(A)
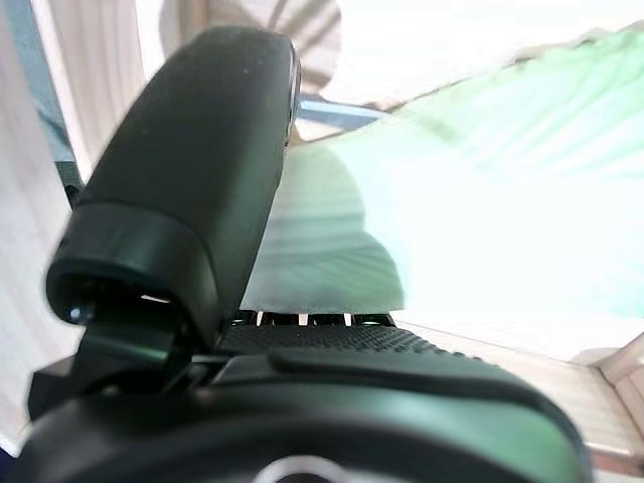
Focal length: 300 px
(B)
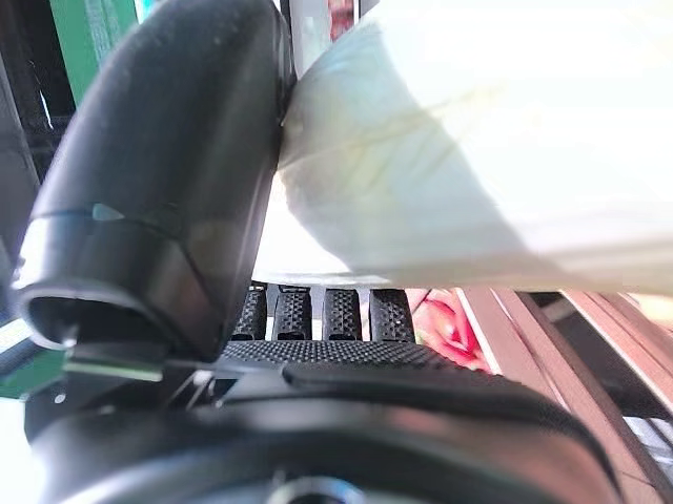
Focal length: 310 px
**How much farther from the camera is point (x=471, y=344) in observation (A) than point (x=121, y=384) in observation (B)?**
0.185 meters.

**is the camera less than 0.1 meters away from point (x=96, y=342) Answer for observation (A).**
Yes.

